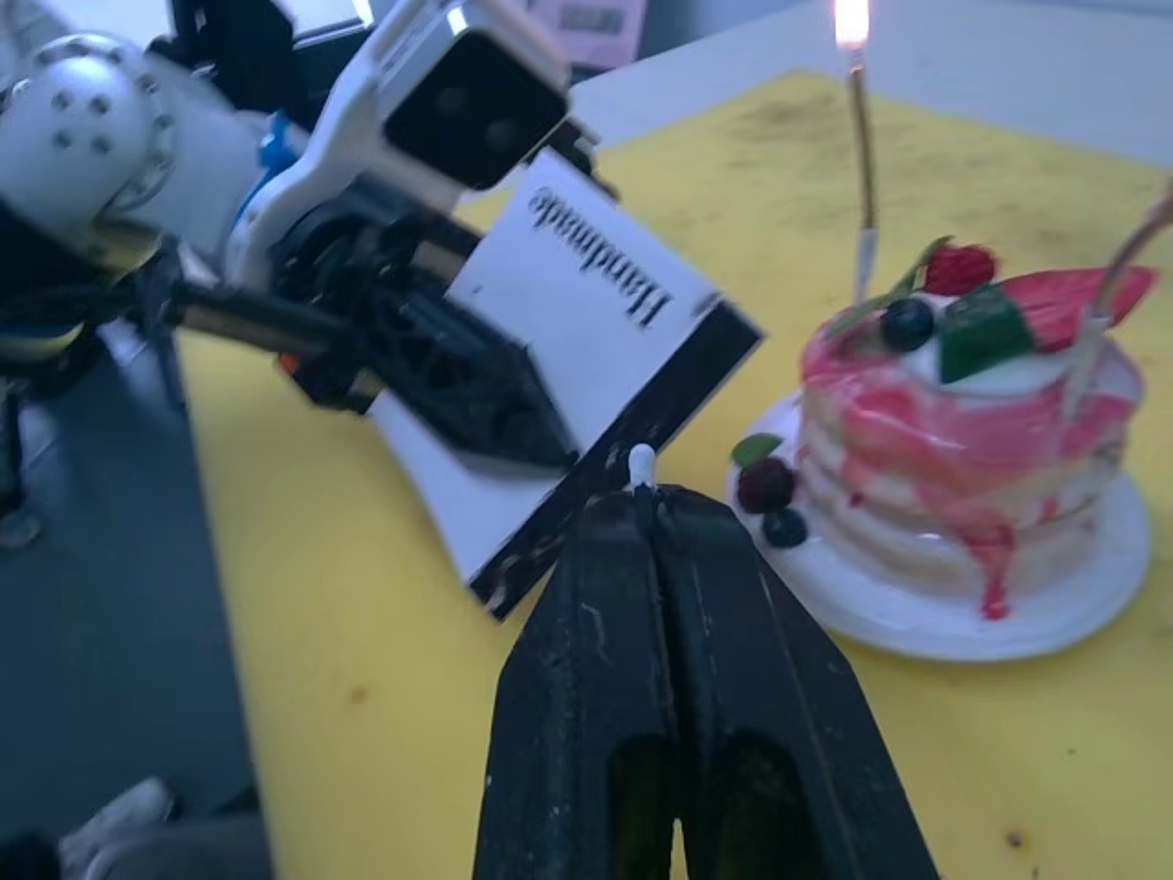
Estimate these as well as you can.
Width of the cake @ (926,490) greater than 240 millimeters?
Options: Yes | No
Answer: No
